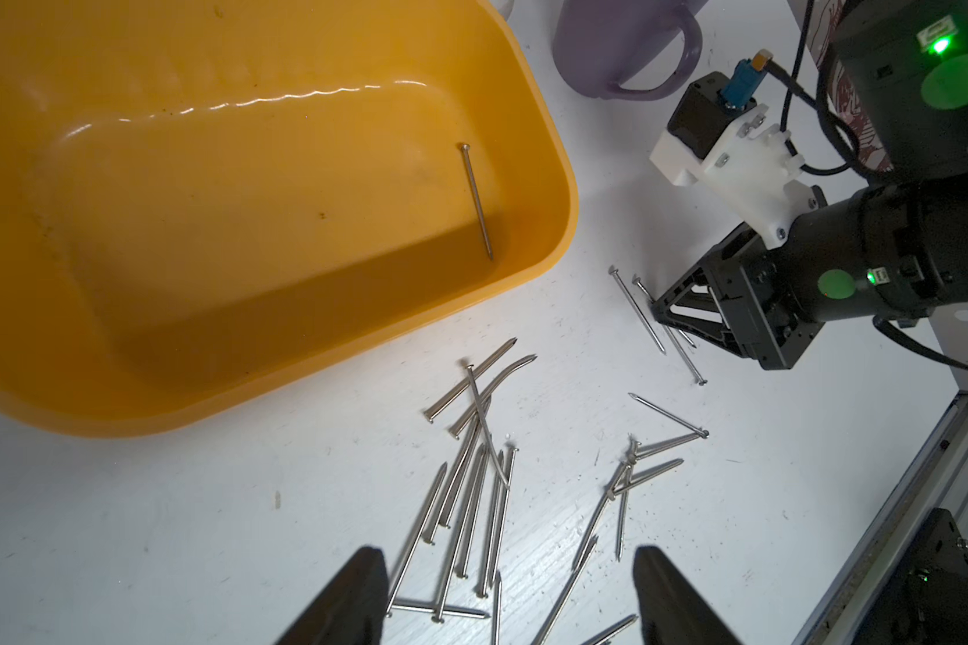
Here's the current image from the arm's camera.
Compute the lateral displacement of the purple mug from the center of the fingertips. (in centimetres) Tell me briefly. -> Estimate: 6.6 centimeters to the right.
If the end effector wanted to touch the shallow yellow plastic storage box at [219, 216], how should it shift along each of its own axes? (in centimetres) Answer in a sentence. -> I'd say 15.1 centimeters to the left, 5.1 centimeters up and 14.4 centimeters forward.
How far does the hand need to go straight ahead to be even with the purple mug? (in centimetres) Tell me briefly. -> 25.9 centimeters forward.
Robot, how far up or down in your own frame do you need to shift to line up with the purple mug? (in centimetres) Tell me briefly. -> Moving 14.1 centimeters up aligns it.
